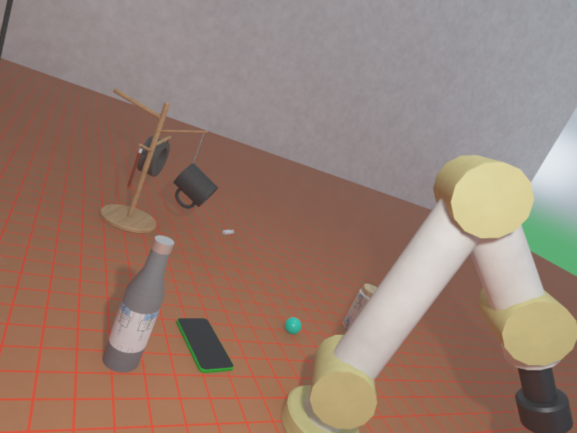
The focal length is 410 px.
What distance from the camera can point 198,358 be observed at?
2.481 feet

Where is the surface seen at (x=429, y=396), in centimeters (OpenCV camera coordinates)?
(33.8, 43.1, 98.0)

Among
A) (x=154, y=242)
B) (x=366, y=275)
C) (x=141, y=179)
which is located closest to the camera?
(x=154, y=242)

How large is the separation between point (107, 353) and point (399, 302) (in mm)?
470

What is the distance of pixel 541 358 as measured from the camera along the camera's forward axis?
613 mm

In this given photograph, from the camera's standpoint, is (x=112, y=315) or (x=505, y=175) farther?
(x=112, y=315)

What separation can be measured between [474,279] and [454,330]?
0.994 m

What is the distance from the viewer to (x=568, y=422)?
64.3cm

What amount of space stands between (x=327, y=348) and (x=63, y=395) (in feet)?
1.345

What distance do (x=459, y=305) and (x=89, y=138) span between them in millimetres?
1748

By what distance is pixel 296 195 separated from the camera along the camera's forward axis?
242.5 cm

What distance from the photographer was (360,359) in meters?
0.644

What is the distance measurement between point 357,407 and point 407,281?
0.710ft

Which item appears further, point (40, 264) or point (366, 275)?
point (366, 275)

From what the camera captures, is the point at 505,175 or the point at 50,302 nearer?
the point at 505,175

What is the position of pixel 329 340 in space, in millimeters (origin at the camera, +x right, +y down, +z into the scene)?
(74, 223, 733)

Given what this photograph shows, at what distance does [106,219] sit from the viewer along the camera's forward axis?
3.650 feet

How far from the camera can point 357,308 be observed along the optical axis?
109.1cm

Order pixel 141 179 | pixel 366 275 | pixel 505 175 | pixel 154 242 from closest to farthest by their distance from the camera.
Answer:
pixel 505 175 < pixel 154 242 < pixel 141 179 < pixel 366 275

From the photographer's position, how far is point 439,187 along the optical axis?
0.625 meters

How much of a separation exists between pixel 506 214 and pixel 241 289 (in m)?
0.709

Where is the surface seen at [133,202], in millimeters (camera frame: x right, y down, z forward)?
(-440, -40, 1163)

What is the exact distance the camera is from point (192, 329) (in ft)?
2.717
